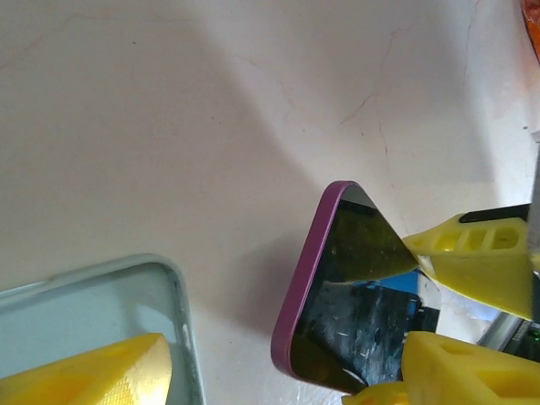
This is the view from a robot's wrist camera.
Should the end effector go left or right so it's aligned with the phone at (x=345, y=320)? Right.
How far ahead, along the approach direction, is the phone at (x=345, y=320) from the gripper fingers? 34 mm.
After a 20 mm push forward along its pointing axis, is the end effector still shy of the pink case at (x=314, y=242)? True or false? True.
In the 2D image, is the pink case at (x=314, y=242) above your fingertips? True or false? True.
